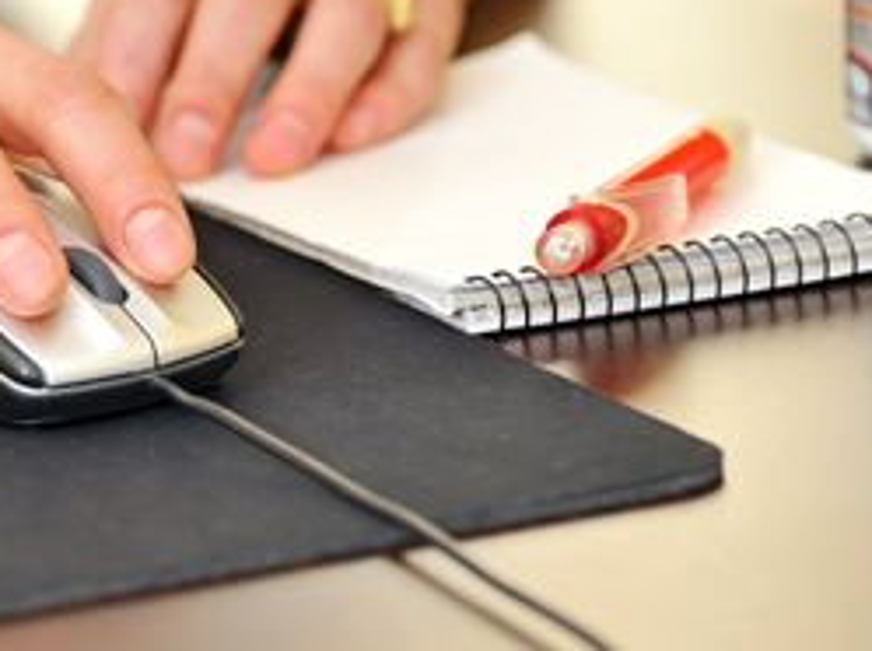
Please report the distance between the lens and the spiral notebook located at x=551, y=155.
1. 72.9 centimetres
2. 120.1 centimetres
2
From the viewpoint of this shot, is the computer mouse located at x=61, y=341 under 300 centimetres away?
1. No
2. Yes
2
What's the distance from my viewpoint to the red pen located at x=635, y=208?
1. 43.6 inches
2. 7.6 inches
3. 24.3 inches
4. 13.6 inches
1
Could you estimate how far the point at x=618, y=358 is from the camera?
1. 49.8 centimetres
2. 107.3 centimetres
2
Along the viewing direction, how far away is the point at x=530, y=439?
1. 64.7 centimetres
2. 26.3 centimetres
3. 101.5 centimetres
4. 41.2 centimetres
3
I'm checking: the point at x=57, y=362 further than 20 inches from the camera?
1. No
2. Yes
2
